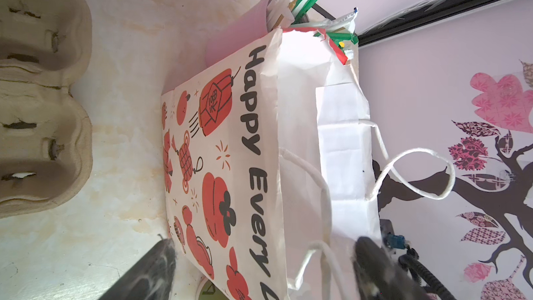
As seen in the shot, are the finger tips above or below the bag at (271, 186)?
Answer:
Below.
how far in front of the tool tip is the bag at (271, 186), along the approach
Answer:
Approx. 4.1cm.
